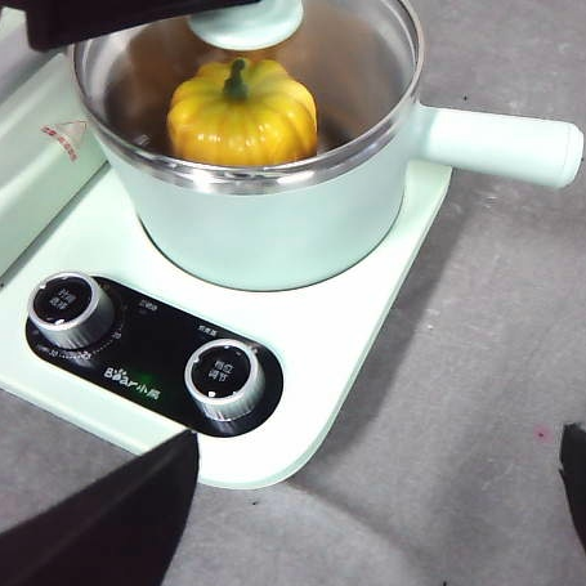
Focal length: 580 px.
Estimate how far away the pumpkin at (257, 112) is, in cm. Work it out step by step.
Actual span ≈ 7.7 cm
Edge pixels: (169, 112), (316, 112)
Apparent span = 316 − 169 = 147 px
Depth = focal length × actual span ÷ apparent span = 580 × 7.7 ÷ 147 = 30.4 cm
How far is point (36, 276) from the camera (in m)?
0.31
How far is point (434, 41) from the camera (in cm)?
50.7
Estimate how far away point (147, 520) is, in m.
0.10
